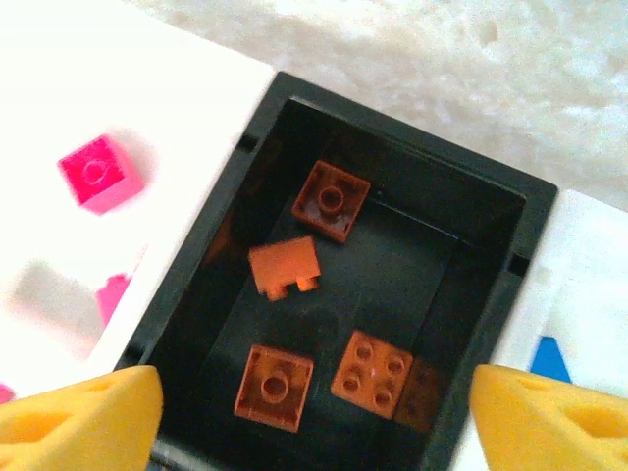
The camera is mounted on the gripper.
(1) Want the black tray seen at (426,274) closer to the image centre? Push it from which side, right or left?
Solution: right
(2) If you guide a person facing the camera toward the pink lego seen at (101,176) by clock directions, with 12 straight ahead, is it closer to 9 o'clock or 3 o'clock?
Solution: 3 o'clock
(3) Swiping on a touchscreen showing this image from the pink lego seen at (101,176) straight over to the orange-brown lego seen at (276,380), would the swipe go right or left?
Solution: right
(4) To slide the black tray seen at (426,274) toward the centre of the photo, which side of it should I push, right or left?
Solution: right
